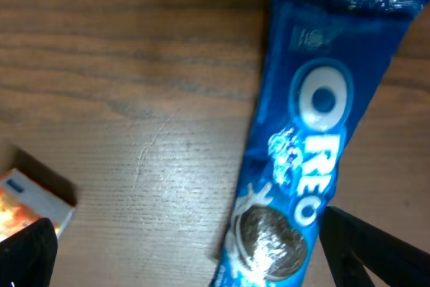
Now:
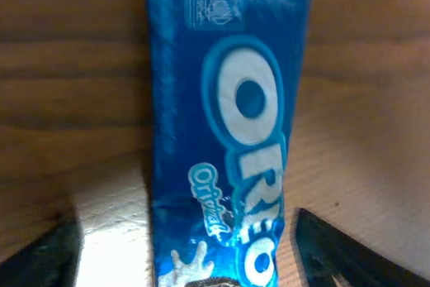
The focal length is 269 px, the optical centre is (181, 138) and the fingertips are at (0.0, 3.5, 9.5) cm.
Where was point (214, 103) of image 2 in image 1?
[296, 98]
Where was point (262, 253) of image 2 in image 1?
[309, 204]
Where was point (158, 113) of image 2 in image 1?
[260, 96]
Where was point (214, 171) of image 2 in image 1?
[286, 141]
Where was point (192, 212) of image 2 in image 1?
[266, 162]
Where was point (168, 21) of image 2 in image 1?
[279, 42]
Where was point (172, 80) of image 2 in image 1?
[272, 81]
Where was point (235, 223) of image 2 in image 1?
[294, 179]
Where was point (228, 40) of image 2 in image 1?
[316, 60]
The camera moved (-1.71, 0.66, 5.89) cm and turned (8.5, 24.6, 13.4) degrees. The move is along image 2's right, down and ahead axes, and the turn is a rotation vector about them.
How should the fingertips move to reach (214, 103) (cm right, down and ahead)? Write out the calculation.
Same point in image 1: (296, 98)
Lens distortion: small
With the camera's turn undone = (296, 98) rotated by (-8.5, -24.6, -13.4) degrees = (168, 130)
Shift in x = 168 − 214 = -46 px
Pixels from centre = 168 − 181 = -13 px
Depth = (focal length × move right − pixels from centre × move ahead) ÷ shift = (269 × (-1.71) − (-13) × 5.89) ÷ (-46) = (-459.99 − (-76.57)) ÷ (-46) = -383.42 ÷ (-46) = 8.3 cm
Right of the camera = (x − centre x) × depth ÷ focal length = (214 − 181) × 8.3 ÷ 269 = 1.0 cm
Down from the camera = (y − centre y) × depth ÷ focal length = (103 − 138) × 8.3 ÷ 269 = -1.1 cm
Offset = (right, down, depth) − fingertips = (1.0, -1.1, 8.3) − (0.0, 3.5, 9.5) = (1.0, -4.6, -1.2) cm
Between the fingers? no
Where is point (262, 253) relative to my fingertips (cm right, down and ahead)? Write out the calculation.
Same point in image 1: (309, 204)
Lens distortion: small
With the camera's turn undone = (309, 204) rotated by (-8.5, -24.6, -13.4) degrees = (203, 222)
Shift in x = 203 − 262 = -59 px
Pixels from centre = 203 − 181 = 22 px
Depth = (focal length × move right − pixels from centre × move ahead) ÷ shift = (269 × (-1.71) − 22 × 5.89) ÷ (-59) = (-459.99 − 129.58) ÷ (-59) = -589.57 ÷ (-59) = 10.0 cm
Right of the camera = (x − centre x) × depth ÷ focal length = (262 − 181) × 10.0 ÷ 269 = 3.0 cm
Down from the camera = (y − centre y) × depth ÷ focal length = (253 − 138) × 10.0 ÷ 269 = 4.3 cm
Offset = (right, down, depth) − fingertips = (3.0, 4.3, 10.0) − (0.0, 3.5, 9.5) = (3.0, 0.8, 0.5) cm
Between the fingers? maybe
